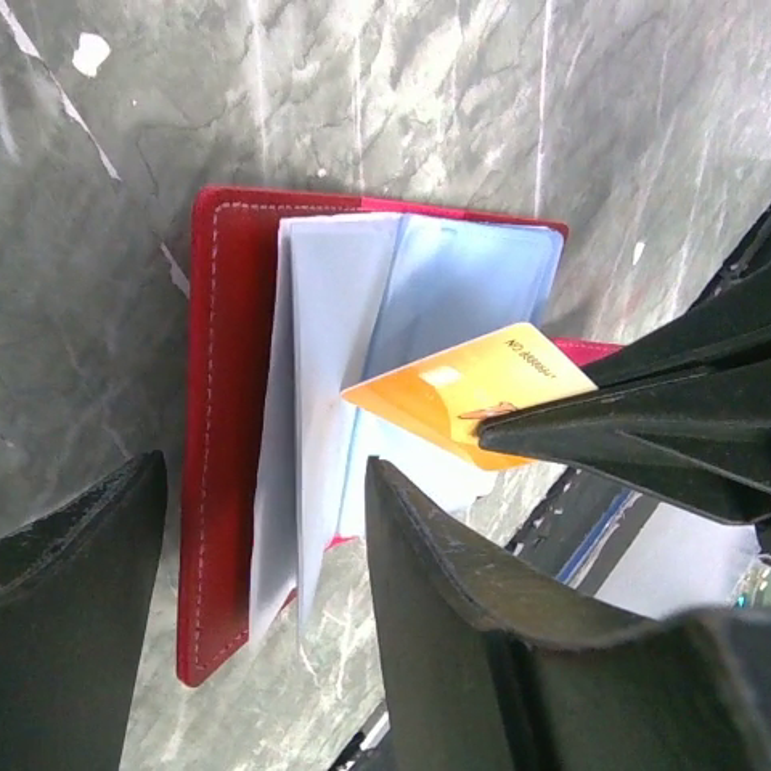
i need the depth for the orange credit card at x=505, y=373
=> 177 mm
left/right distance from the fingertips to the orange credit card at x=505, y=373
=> right by 60 mm
